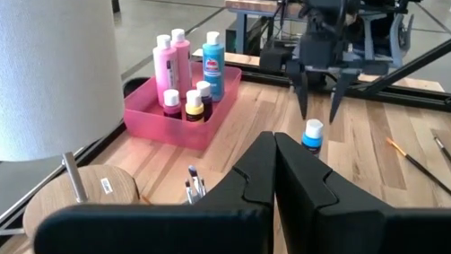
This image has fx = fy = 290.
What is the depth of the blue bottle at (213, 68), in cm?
66.4
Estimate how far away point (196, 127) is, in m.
0.525
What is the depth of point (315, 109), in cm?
69.9
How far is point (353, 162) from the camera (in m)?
0.542
